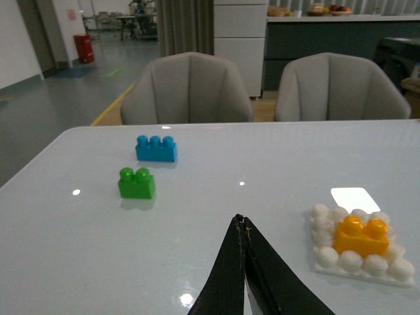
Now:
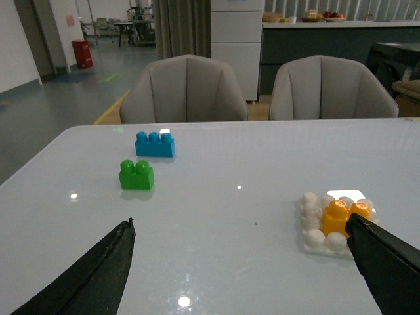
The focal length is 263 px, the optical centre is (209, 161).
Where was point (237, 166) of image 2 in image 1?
[243, 172]
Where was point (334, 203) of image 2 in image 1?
[348, 219]
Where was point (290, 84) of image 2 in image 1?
[297, 83]
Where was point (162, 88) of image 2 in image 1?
[164, 87]
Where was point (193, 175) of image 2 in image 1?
[196, 182]
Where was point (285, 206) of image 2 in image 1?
[294, 218]
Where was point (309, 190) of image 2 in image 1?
[319, 201]
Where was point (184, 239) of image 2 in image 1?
[186, 256]
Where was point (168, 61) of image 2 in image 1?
[170, 58]
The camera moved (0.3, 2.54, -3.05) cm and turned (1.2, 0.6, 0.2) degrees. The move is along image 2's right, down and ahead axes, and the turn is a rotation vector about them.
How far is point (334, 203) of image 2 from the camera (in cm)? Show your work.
Match in image 1: (348, 219)
Lens distortion: small
Corrected for the turn = (348, 219) rotated by (-1.2, -0.6, -0.2) degrees = (345, 224)
Shift in y = 224 - 203 = 21 px
Pixels from centre = 224 - 161 = 63 px
Depth = (focal length * move down - pixels from centre * move ahead) / shift = (263 * 2.54 - 63 * (-3.05)) / 21 = (668.02 - (-192.15)) / 21 = 860.17 / 21 = 41.0 cm
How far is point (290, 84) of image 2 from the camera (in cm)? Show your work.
Match in image 1: (297, 83)
Lens distortion: small
Corrected for the turn = (297, 83) rotated by (-1.2, -0.6, -0.2) degrees = (293, 89)
Shift in y = 89 - 84 = 5 px, too small to triangulate
Estimated depth: about 102.1 cm
